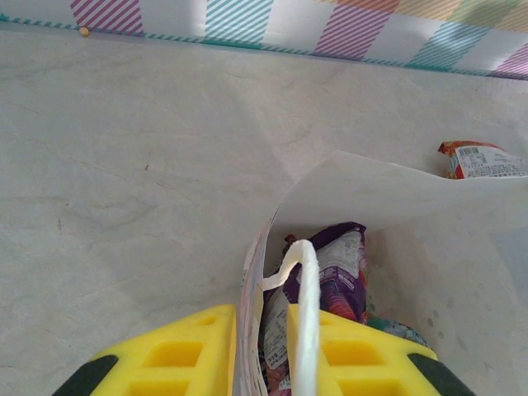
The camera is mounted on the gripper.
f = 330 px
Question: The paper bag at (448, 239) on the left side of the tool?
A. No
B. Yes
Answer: A.

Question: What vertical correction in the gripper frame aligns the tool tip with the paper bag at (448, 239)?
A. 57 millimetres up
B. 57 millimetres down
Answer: B.

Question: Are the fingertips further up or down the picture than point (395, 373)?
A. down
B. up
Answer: B.

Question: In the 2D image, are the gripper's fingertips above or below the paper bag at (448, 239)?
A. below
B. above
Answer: A.

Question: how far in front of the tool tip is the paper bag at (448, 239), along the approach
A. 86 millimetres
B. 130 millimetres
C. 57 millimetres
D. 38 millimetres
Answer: B.

